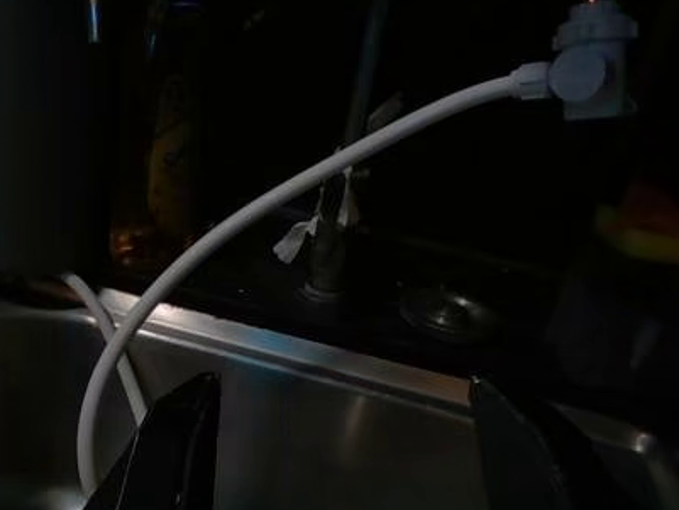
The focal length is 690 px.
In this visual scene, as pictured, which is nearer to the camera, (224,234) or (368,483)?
(224,234)

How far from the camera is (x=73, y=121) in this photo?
477 mm

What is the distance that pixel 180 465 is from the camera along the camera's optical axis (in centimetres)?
7.9

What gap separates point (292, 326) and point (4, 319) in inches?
8.54

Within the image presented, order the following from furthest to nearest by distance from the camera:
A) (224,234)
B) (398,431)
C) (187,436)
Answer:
1. (398,431)
2. (224,234)
3. (187,436)

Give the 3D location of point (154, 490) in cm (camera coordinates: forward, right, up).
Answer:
(7.5, -2.1, -2.7)

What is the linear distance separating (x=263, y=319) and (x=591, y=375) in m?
0.24

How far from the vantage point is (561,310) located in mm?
528

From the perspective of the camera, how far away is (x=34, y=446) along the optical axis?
1.713 ft

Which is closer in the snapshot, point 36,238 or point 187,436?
point 187,436

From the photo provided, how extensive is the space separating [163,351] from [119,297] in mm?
58

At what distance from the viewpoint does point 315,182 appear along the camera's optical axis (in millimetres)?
408

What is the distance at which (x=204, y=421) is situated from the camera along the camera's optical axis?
0.290 feet

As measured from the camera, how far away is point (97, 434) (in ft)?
1.27

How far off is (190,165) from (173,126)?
3.9 centimetres

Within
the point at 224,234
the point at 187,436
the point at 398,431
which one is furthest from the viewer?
the point at 398,431

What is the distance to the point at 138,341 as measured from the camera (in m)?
0.51

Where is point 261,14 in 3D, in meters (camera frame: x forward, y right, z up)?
(0.545, -0.062, 0.188)

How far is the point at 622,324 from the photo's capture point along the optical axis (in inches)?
19.09

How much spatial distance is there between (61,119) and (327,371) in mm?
260

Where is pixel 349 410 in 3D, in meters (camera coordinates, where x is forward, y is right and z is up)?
(0.490, 0.007, -0.112)

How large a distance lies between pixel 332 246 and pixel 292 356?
0.285 feet

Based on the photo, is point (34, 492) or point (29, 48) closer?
point (29, 48)
